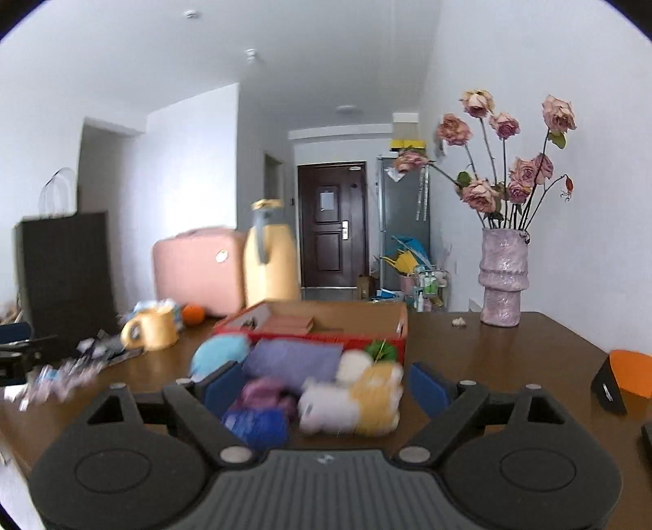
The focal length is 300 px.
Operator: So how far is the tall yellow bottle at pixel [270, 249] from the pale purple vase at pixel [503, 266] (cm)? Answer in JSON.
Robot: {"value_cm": 55.8}
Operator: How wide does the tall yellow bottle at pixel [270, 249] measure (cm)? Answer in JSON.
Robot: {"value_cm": 13.1}
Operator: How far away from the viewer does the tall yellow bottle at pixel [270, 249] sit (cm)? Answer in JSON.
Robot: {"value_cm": 70.6}
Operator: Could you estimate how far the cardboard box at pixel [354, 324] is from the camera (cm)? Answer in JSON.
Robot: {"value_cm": 68.1}
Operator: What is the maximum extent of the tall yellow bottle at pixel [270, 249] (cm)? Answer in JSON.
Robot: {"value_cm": 24.5}
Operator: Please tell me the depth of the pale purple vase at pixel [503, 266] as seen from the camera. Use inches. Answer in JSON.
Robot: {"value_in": 24.8}
